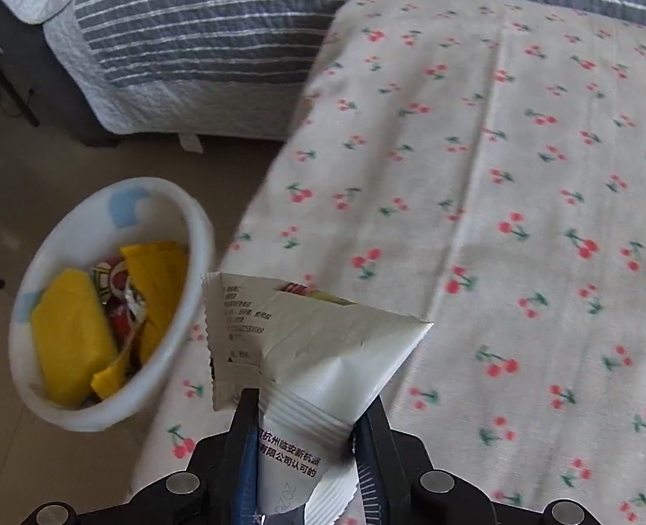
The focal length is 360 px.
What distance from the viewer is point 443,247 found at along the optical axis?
0.195 meters

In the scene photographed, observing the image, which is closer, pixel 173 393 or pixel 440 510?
pixel 440 510

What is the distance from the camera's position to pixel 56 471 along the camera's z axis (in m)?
0.513

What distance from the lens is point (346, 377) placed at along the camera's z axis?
0.103 m

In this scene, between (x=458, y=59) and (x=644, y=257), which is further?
(x=458, y=59)

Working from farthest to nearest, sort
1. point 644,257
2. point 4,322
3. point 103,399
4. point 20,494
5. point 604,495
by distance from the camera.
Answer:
point 4,322
point 20,494
point 103,399
point 644,257
point 604,495

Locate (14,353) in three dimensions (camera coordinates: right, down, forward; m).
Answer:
(-0.226, 0.064, 0.251)

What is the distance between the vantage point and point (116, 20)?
1.524 feet

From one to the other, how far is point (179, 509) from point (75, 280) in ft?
0.861

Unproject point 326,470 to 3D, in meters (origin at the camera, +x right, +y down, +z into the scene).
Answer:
(0.001, 0.054, 0.103)

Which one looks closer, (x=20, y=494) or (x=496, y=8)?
(x=496, y=8)

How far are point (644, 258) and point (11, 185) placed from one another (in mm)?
1260

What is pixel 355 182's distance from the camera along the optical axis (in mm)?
231

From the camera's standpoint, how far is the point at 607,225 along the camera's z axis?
0.179 metres

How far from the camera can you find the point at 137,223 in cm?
32.0

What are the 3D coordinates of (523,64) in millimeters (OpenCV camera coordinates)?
(133, -132, 241)

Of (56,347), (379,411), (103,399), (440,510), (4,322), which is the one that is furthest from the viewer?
(4,322)

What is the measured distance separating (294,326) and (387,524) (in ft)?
0.192

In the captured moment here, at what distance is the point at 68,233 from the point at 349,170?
231 mm

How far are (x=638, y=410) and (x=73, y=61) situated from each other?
77.3 cm

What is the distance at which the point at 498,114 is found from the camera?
0.226 meters

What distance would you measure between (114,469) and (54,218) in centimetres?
55.8

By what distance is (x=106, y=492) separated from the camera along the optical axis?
0.484 meters
